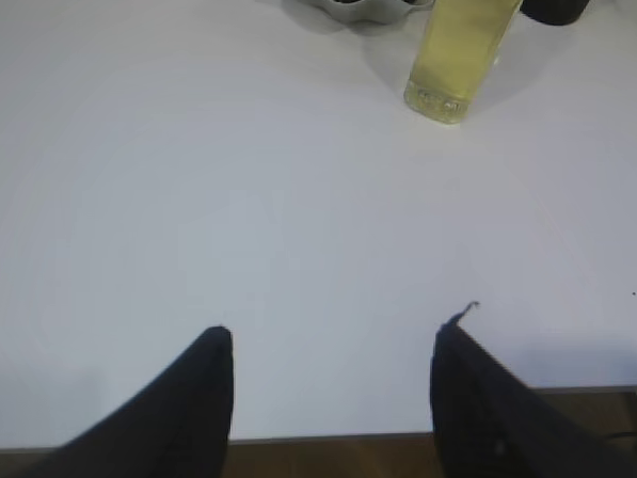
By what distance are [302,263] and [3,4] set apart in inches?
14.73

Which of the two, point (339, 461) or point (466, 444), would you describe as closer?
point (466, 444)

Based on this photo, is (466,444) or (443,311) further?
(443,311)

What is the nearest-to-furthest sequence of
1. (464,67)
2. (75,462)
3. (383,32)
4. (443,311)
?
(75,462)
(443,311)
(464,67)
(383,32)

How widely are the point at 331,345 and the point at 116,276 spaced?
15.4 centimetres

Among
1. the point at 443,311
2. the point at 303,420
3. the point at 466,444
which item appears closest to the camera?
the point at 466,444

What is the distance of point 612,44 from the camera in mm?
547

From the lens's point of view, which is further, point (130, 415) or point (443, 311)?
point (443, 311)

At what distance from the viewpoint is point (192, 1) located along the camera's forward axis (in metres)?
0.510

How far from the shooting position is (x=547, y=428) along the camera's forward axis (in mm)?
79

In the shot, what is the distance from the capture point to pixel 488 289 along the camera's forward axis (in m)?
0.390

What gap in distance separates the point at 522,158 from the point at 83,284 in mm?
364

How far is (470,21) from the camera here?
38.5cm

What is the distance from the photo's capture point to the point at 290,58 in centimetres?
48.7

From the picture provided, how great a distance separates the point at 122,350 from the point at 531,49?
0.471 metres

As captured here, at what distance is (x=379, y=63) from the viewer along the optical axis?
49.6cm

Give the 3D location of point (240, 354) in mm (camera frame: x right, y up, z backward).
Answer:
(-51, -76, -347)

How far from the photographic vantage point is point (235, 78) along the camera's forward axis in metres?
0.467

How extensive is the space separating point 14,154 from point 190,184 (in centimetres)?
13.4

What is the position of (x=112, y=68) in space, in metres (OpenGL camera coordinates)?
(-0.179, 0.148, -0.456)

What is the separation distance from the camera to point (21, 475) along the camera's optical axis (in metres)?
0.067

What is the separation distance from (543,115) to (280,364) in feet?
1.099

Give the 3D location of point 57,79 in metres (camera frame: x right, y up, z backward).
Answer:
(-0.220, 0.134, -0.444)
